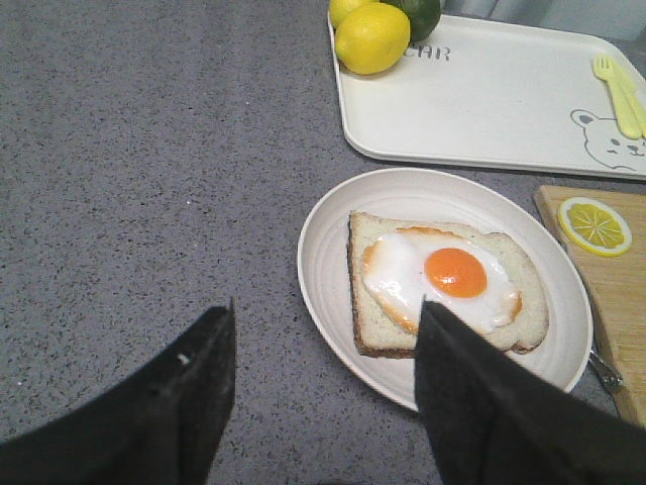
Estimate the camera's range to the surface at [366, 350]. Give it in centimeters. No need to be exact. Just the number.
29
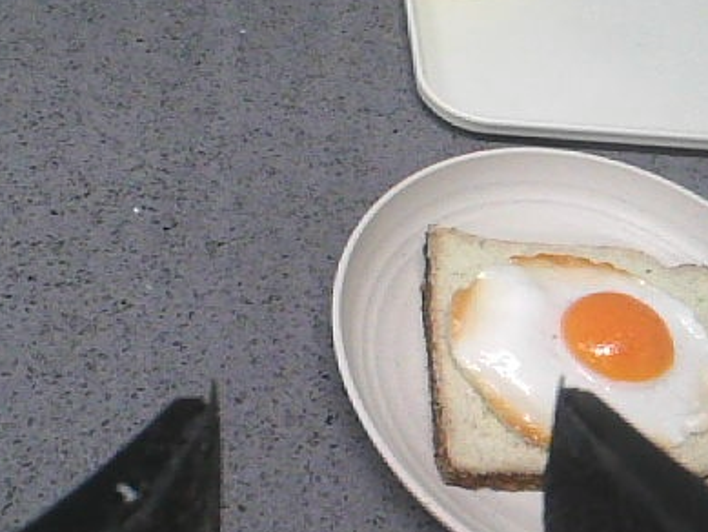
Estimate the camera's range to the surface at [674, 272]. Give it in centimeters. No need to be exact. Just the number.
36
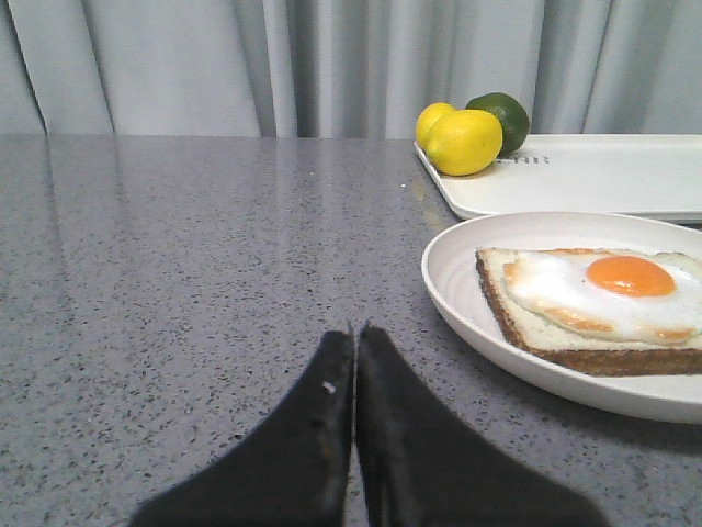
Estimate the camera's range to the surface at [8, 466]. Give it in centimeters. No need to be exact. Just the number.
20
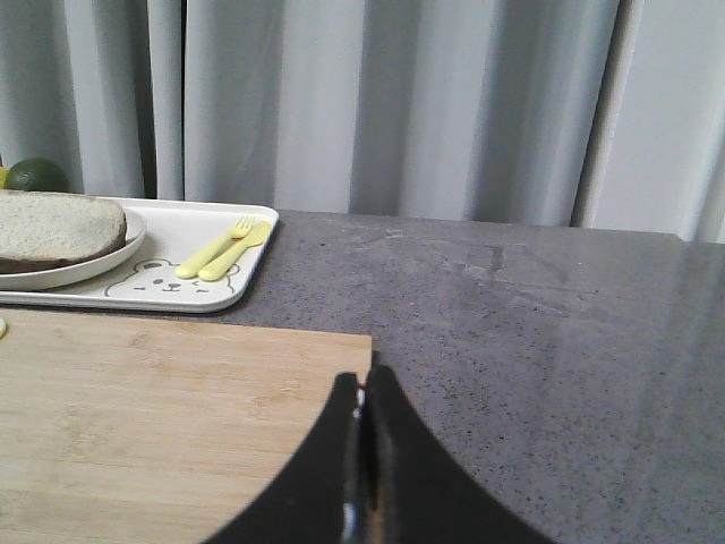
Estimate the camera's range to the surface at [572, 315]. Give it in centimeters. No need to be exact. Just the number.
52
